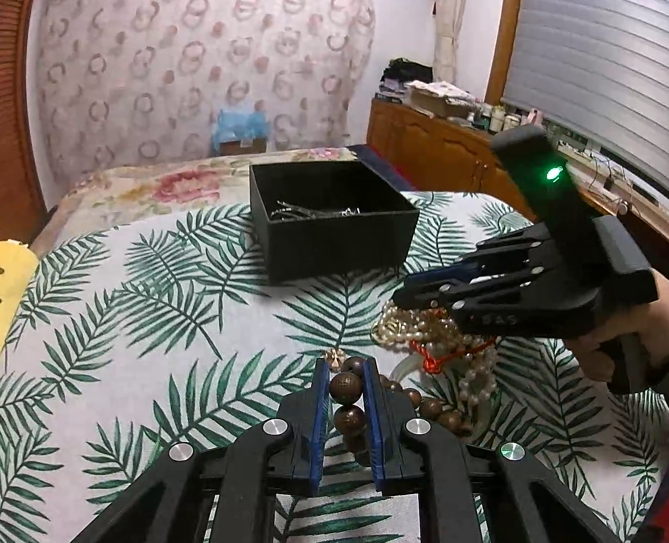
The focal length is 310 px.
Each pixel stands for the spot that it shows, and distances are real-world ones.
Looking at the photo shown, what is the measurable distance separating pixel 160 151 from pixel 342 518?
2156 millimetres

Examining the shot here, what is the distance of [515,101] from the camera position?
58.58 inches

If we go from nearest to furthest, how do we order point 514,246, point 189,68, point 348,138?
point 514,246 < point 189,68 < point 348,138

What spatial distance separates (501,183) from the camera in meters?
1.288

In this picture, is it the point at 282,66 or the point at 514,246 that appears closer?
the point at 514,246

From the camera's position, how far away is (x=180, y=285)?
0.232m

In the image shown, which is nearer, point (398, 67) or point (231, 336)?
point (231, 336)

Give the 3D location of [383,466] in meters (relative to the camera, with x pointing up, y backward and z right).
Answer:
(-0.049, -0.066, 0.012)

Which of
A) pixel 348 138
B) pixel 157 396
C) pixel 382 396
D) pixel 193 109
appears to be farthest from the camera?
pixel 348 138

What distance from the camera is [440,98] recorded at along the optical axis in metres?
1.484

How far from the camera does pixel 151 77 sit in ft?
4.471

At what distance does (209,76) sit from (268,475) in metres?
2.127

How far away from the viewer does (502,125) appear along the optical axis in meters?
1.487

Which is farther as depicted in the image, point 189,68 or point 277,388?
point 189,68

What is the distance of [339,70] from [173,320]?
85.63 inches

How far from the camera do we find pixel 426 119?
1649mm

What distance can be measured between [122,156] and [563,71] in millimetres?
2751

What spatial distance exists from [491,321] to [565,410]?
12.1cm

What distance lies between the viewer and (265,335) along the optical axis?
20.4 centimetres

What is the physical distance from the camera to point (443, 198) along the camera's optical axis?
42.2 cm

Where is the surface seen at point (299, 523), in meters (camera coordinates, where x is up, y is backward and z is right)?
(-0.121, -0.111, -0.019)

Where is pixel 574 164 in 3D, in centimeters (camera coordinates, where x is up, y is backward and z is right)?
(60.0, -119.7, 126.8)

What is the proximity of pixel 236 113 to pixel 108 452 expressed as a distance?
6.876 ft
